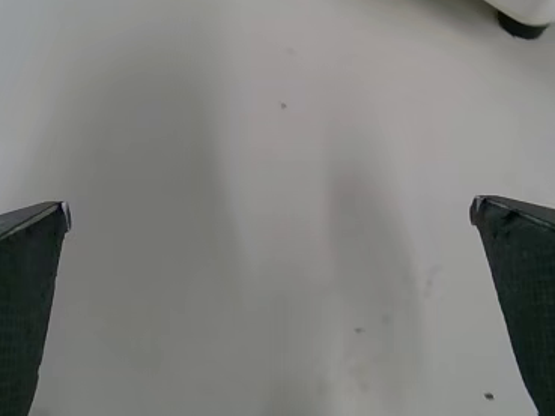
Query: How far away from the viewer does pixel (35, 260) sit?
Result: The camera is separated from pixel (35, 260) by 8.5cm.
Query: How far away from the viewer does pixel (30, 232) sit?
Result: The camera is separated from pixel (30, 232) by 8.4cm.
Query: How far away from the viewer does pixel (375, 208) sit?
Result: The camera is separated from pixel (375, 208) by 16.0cm.
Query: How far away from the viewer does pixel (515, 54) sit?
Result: The camera is separated from pixel (515, 54) by 20.0cm.
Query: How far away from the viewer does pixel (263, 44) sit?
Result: The camera is separated from pixel (263, 44) by 19.2cm.
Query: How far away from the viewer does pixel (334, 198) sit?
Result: The camera is separated from pixel (334, 198) by 16.1cm.
